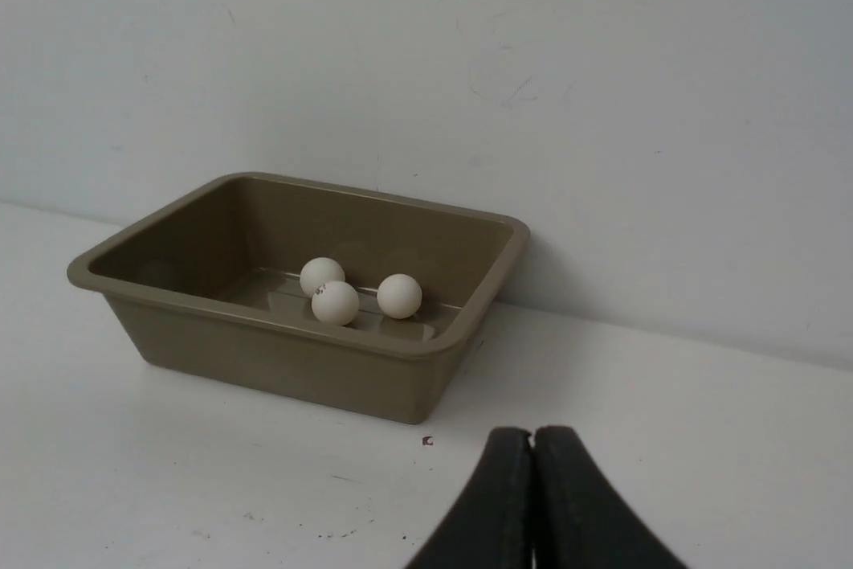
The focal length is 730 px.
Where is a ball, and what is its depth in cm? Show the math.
Location: (398, 294)
Opposite edges: (377, 296), (422, 296)
Size in pixels = 422 − 377 = 45 px
Real size ≈ 4.0 cm
Distance from the camera = focal length × real size / size in pixels = 730 × 4.0 / 45 = 64.9 cm
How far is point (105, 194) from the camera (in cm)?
79.1
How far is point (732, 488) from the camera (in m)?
0.511
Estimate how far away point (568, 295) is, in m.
0.695
